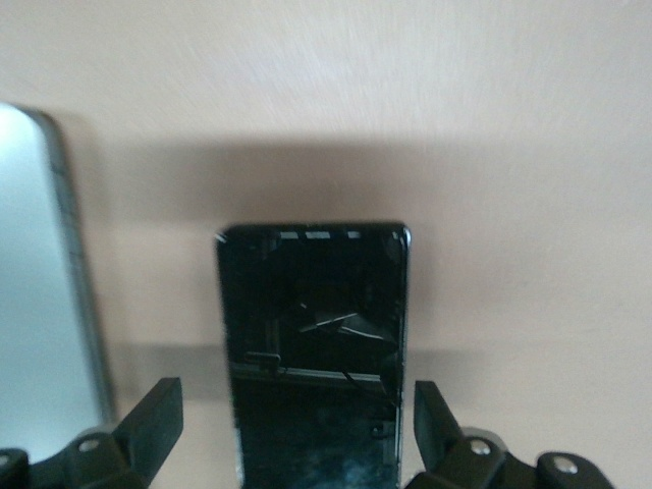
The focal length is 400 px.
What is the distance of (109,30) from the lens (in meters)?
0.131

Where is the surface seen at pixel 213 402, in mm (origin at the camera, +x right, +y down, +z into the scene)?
(-51, 70, 174)

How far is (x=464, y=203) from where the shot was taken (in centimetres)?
14.5

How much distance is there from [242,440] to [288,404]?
0.027 m

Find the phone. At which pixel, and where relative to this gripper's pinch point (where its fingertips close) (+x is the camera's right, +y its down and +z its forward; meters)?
[311,336], offset (0.004, -0.026, -0.016)

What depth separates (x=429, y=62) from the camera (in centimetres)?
13.2

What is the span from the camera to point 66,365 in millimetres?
161

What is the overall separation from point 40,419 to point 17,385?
1.8cm

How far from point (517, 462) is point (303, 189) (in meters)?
0.107

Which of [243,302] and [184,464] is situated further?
[184,464]

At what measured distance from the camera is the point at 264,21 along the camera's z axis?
12.9cm

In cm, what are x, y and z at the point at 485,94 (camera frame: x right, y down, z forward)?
(5.4, -5.2, 13.4)

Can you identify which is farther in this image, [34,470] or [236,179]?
[236,179]

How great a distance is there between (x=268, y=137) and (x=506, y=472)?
0.407 feet

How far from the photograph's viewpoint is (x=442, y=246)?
150 millimetres

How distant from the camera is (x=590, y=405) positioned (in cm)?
17.0

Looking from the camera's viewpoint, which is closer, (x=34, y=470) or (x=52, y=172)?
(x=34, y=470)

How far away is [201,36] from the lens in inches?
5.16
